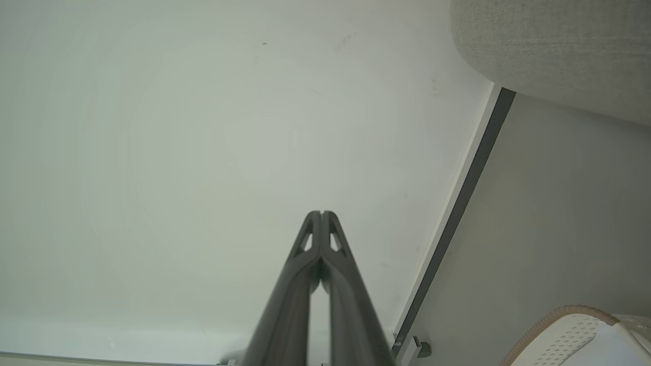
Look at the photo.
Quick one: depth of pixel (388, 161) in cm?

65.3 cm

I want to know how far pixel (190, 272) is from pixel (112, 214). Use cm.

27.9 cm

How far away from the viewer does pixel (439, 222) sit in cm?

76.8 cm

